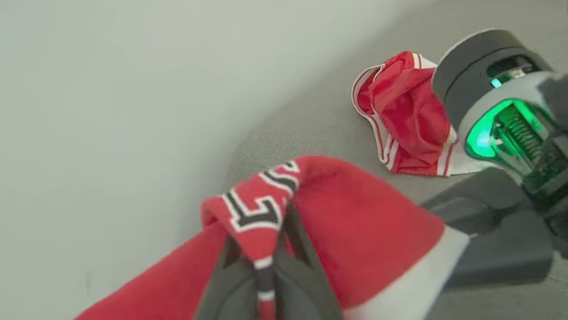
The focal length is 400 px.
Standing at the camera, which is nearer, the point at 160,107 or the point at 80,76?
the point at 80,76

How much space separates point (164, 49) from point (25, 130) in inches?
9.08

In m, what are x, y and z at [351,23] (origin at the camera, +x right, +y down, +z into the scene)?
(0.178, -0.358, 1.056)

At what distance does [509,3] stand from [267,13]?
58.6 centimetres

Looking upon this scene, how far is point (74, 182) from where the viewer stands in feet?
1.804

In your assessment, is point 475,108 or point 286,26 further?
point 286,26

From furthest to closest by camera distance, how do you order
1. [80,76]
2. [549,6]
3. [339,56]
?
[339,56]
[549,6]
[80,76]

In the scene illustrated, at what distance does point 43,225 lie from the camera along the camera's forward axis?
528 mm

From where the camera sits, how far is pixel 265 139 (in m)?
0.613

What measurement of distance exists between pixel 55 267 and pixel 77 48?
12.50 inches

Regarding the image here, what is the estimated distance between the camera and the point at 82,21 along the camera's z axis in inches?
19.19

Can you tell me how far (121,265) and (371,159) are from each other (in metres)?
0.464

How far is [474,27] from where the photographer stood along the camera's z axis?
32.81 inches

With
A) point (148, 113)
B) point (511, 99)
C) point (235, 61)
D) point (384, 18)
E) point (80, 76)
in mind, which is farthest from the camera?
point (384, 18)

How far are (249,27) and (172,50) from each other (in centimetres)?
18.2

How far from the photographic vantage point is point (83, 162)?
1.808 ft

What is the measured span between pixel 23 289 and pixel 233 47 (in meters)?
0.513

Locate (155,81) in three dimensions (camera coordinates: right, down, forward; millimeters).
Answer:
(-198, -122, 610)

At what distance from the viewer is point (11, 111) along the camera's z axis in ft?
1.486

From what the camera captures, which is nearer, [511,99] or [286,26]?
[511,99]

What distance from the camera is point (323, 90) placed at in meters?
0.699

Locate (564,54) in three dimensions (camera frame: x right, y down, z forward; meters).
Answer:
(0.479, -0.180, 0.674)

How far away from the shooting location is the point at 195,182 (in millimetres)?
760
